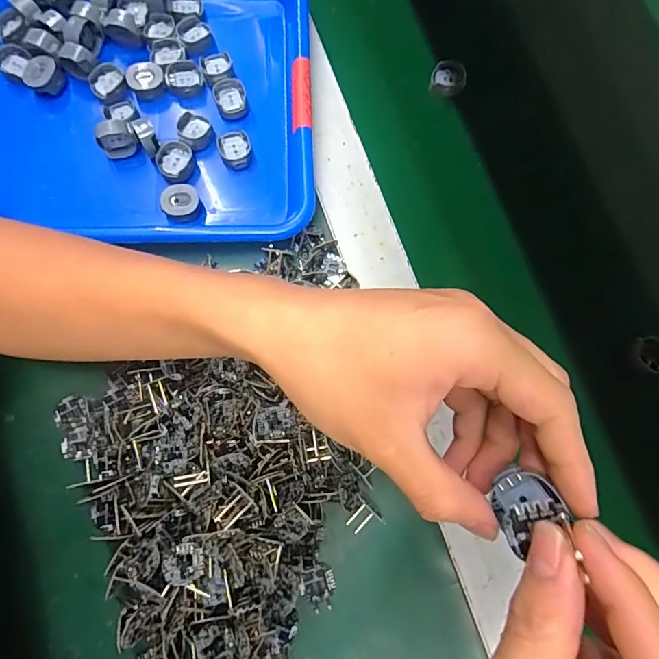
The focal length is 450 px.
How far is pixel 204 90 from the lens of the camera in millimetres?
365

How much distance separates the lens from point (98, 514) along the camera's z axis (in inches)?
11.51

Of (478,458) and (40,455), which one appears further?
(40,455)

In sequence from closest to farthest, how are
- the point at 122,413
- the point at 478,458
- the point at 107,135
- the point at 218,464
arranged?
1. the point at 478,458
2. the point at 218,464
3. the point at 122,413
4. the point at 107,135

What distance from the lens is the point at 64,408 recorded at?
1.033 ft

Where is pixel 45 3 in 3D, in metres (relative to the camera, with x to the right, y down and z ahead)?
(-0.231, -0.265, 0.367)

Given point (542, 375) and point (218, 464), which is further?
point (218, 464)

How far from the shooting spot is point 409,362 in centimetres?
15.2

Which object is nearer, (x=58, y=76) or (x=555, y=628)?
(x=555, y=628)

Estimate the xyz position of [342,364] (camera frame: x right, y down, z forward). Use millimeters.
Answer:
(5, 13, 161)

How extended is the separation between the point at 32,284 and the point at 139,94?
0.21 metres

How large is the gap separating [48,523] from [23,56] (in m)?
0.36

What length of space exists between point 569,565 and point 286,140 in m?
0.33

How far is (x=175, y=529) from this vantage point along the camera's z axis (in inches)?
11.19

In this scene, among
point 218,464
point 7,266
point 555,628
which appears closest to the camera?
point 555,628

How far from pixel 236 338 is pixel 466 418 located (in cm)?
10.6

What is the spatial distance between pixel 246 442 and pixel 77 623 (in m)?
0.16

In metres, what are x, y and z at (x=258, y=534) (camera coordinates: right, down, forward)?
(-0.044, 0.127, 0.279)

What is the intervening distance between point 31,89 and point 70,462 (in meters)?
0.29

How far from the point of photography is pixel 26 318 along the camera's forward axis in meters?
0.23

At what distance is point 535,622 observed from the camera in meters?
0.14

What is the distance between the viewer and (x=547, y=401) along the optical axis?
0.15 m

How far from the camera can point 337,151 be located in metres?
0.36
